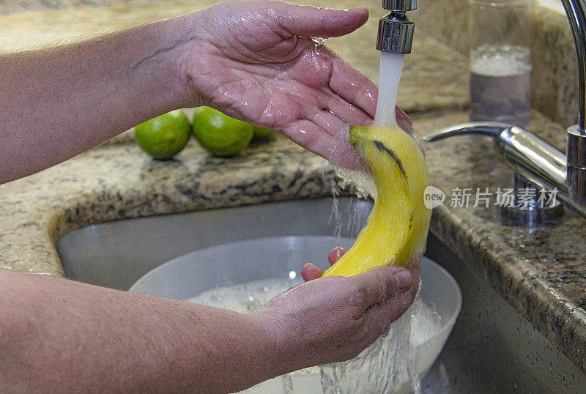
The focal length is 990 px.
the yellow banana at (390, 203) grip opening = 41 millimetres
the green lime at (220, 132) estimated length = 56 millimetres
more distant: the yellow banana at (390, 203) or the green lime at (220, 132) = the green lime
